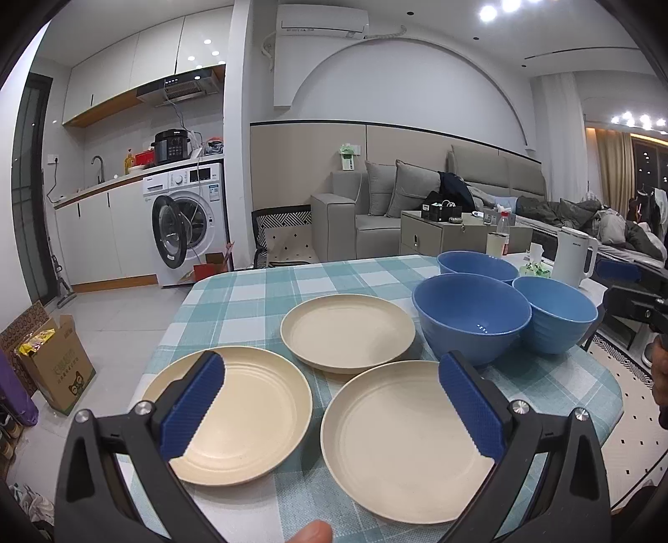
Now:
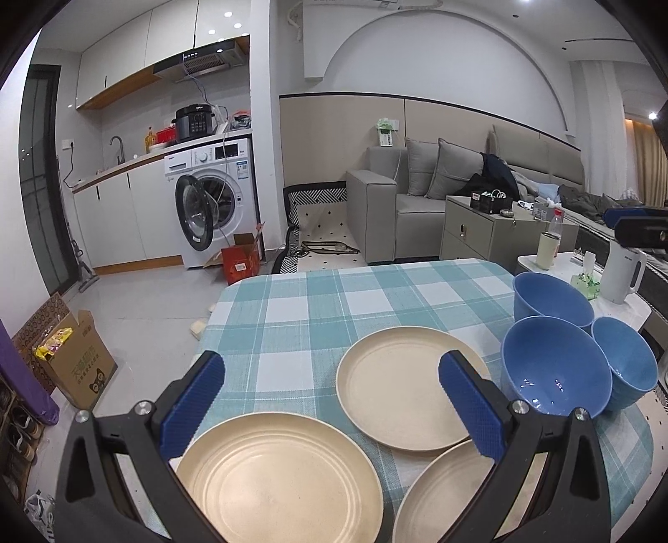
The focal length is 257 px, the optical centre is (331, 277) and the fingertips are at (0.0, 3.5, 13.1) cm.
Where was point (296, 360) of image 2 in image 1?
[252, 322]
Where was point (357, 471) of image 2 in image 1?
[291, 383]
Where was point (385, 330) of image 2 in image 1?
[326, 297]
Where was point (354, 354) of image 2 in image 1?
[299, 312]
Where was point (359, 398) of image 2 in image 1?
[302, 341]
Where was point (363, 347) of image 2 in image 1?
[306, 308]
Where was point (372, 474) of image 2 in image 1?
[304, 384]
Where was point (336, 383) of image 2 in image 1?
[281, 331]
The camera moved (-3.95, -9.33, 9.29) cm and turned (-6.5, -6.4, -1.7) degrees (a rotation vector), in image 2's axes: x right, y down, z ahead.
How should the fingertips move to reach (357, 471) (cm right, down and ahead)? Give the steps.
In image 1: (291, 383)
Lens distortion: too large to triangulate
Estimated depth ≈ 19.0 cm
Right of the camera ≈ 2.4 cm
Down from the camera ≈ 18.3 cm
Offset = (right, down, depth) − fingertips = (2.4, 18.3, 19.0) − (0.0, 3.5, 13.1) = (2.4, 14.8, 5.9) cm
If I closed now, would that point be between the fingertips? no
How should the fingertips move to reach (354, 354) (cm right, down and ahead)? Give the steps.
In image 1: (299, 312)
Lens distortion: small
With the camera's turn undone = (299, 312) rotated by (6.5, 6.4, 1.7) degrees = (327, 282)
Disparity in y = 282 − 354 = -72 px
Pixels from centre = 282 − 277 = 5 px
Depth = (focal length × move down − pixels from centre × move ahead) ÷ disparity = (257 × (-9.33) − 5 × 9.29) ÷ (-72) = (-2397.81 − 46.45) ÷ (-72) = -2444.26 ÷ (-72) = 33.9 cm
Right of the camera ≈ 3.1 cm
Down from the camera ≈ 10.6 cm
Offset = (right, down, depth) − fingertips = (3.1, 10.6, 33.9) − (0.0, 3.5, 13.1) = (3.1, 7.1, 20.8) cm
If I closed now, would that point be between the fingertips? no
